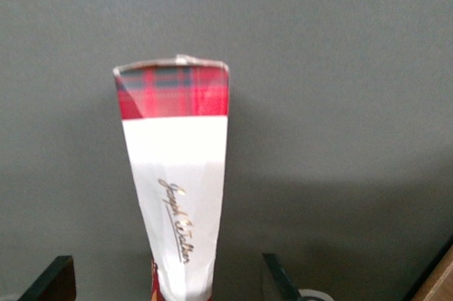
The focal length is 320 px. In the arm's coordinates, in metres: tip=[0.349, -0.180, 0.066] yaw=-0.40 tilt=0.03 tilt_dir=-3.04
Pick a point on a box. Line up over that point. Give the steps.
Box: pixel (176, 159)
Spot straight below the gripper: (164, 258)
Gap right in the image ≈ 0.009 m
Gap up in the image ≈ 0.060 m
Image right, in the arm's axes = (cos(yaw), sin(yaw)) = (cos(-0.40), sin(-0.40)) = (0.921, -0.389)
Image up, in the arm's axes = (-sin(yaw), cos(yaw)) = (0.389, 0.921)
Move = gap right × image right + gap up × image up = 0.009 × (0.921, -0.389) + 0.060 × (0.389, 0.921) = (0.032, 0.052) m
Target = tip + move = (0.349, -0.180) + (0.032, 0.052) = (0.381, -0.128) m
Distance to move = √(0.032² + 0.052²) = 0.061 m
Lined up already (within 0.02 m)? 0.061 ≥ 0.02, so no
